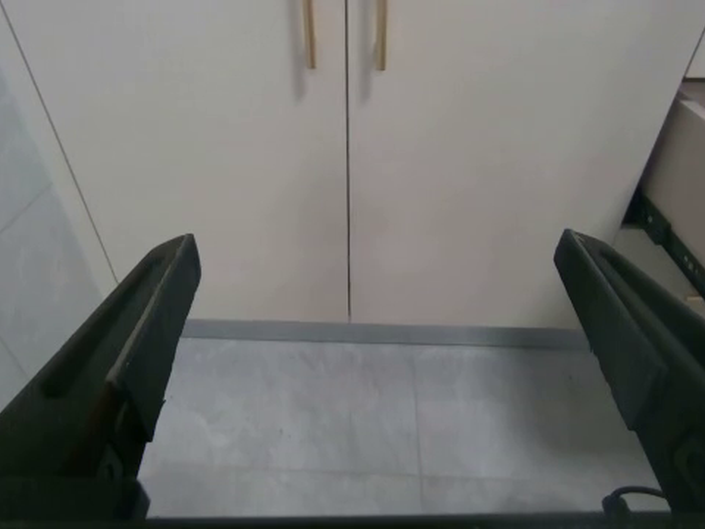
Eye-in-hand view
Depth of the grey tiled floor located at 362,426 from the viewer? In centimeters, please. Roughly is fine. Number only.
88
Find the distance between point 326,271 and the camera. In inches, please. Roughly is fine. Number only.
33
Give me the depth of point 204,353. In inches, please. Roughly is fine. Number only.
40
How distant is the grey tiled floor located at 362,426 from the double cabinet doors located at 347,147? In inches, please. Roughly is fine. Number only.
20
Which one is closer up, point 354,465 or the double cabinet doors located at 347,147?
double cabinet doors located at 347,147
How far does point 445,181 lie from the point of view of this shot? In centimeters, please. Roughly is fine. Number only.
71
